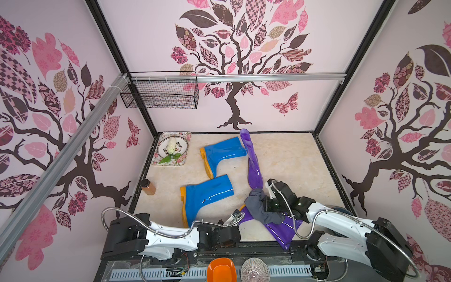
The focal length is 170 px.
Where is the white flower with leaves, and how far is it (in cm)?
(171, 143), 110.8 cm
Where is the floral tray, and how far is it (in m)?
(157, 158), 1.086 m
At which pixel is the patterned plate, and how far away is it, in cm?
(181, 146), 114.3 cm
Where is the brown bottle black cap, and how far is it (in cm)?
(149, 188), 87.6 cm
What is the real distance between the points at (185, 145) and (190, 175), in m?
0.223
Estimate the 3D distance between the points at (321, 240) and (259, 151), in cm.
60.9
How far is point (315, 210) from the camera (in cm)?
57.3
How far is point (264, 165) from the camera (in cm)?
105.6
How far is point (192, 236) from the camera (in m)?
0.539
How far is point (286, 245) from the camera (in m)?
0.754
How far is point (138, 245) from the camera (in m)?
0.418
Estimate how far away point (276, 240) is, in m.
0.775
